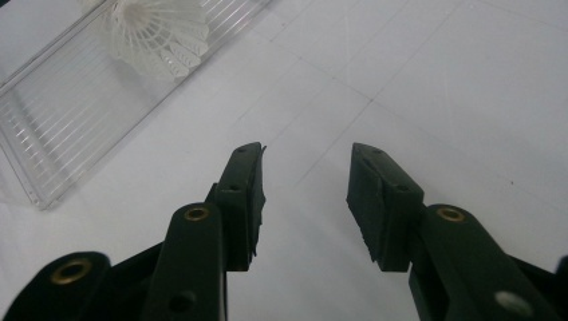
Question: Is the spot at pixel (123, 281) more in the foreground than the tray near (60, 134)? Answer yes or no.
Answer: Yes.

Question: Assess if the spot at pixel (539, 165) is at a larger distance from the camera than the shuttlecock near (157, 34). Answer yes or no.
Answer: No.

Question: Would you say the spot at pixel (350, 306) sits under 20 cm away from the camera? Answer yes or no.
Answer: Yes.

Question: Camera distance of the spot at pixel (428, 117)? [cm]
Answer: 16.8 cm from the camera.

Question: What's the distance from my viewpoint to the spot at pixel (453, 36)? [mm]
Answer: Somewhere near 185 mm.

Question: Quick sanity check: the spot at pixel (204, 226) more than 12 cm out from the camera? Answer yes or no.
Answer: No.

